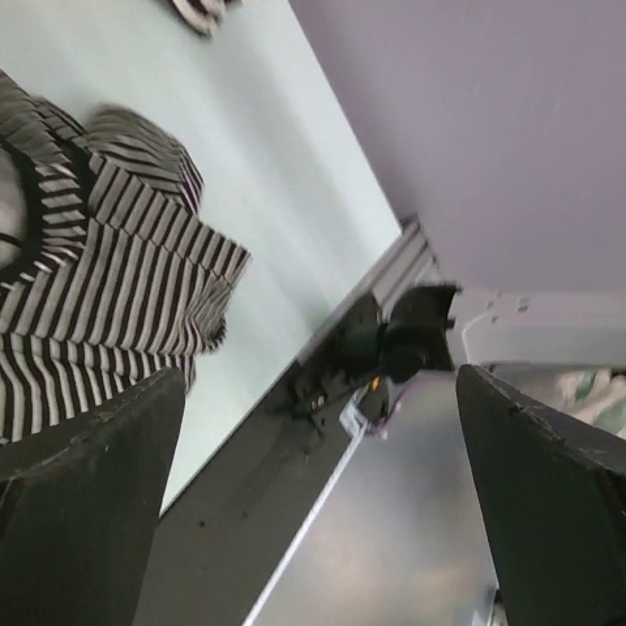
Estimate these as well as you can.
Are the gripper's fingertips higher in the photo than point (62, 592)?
yes
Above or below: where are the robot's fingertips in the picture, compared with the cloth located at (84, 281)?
below
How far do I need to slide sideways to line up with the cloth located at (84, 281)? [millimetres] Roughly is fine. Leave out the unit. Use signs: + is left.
145
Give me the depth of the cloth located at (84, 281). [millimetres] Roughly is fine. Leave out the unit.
310
